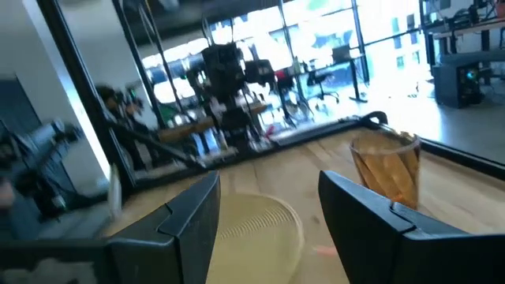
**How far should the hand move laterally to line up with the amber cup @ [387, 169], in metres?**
Right 0.163 m.

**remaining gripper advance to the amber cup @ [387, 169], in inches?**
~7.8 in.

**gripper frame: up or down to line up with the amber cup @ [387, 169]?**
Down.

